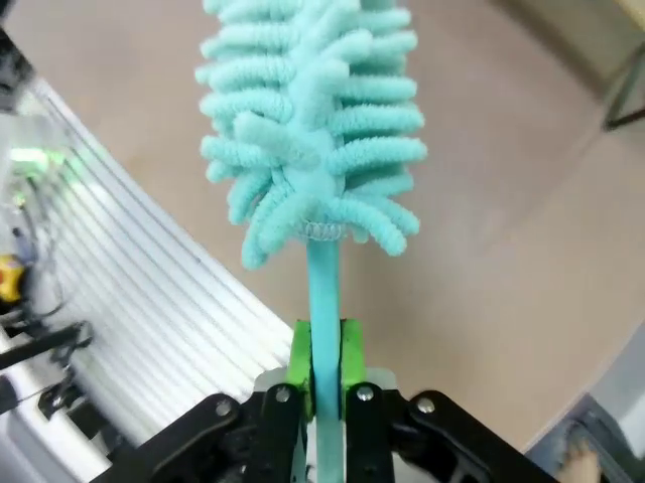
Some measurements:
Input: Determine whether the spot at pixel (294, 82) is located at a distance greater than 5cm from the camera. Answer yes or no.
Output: yes
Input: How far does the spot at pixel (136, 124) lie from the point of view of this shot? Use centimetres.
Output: 39.7cm
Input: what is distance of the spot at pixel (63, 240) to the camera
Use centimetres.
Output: 58.7cm
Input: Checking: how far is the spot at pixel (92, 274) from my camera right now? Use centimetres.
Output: 58.2cm
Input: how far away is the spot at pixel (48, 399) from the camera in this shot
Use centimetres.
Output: 51.9cm
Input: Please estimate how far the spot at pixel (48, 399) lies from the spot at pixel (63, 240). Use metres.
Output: 0.319m
